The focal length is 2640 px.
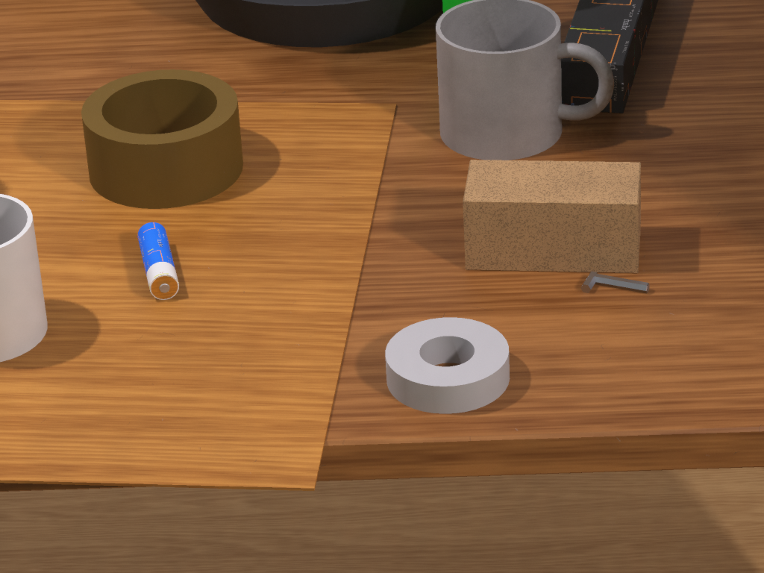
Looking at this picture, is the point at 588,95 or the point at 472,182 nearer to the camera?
the point at 472,182

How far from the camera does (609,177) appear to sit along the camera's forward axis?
64.00 inches

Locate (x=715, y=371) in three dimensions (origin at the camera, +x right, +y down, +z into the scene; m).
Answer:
(0.194, 0.050, 1.531)

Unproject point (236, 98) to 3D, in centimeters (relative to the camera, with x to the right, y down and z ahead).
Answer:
(-9.6, -12.4, 173.7)

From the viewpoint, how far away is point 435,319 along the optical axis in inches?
61.31

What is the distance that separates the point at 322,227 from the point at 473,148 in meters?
0.131

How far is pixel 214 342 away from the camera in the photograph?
1580 mm

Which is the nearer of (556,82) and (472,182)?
(472,182)

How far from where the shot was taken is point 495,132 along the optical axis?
68.51 inches

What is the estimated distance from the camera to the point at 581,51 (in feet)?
5.679

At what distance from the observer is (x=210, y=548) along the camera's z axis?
2.838 m

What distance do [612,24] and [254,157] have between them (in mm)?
269

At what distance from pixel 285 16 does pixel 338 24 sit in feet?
0.126

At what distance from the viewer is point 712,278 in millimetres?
1616

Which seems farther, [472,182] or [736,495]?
[736,495]

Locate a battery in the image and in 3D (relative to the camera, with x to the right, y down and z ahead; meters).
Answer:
(158,261), at (-0.138, -0.015, 1.626)

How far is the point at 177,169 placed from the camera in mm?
1702

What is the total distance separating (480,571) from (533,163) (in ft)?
3.929
